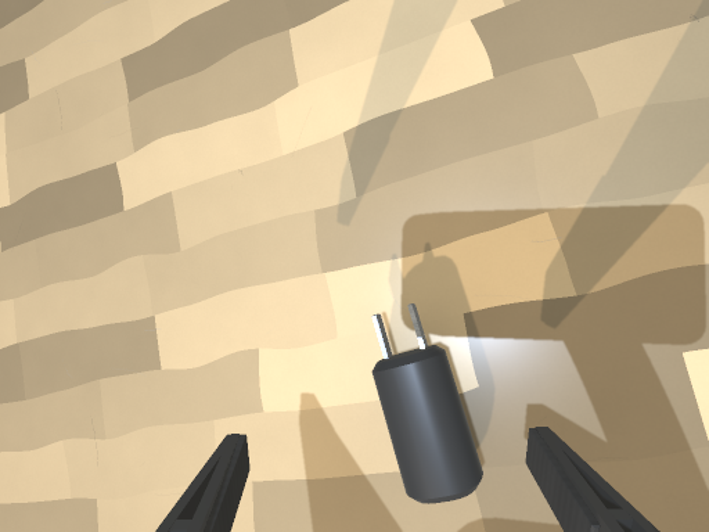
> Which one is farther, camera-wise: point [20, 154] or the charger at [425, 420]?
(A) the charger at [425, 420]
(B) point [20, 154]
B
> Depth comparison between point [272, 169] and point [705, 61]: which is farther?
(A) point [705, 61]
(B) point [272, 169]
B
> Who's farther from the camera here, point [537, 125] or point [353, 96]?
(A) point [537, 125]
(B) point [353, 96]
B
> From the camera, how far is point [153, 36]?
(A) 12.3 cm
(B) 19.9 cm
B
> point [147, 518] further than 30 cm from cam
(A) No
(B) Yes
A
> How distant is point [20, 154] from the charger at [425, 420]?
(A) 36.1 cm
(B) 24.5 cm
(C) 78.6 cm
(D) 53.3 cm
B
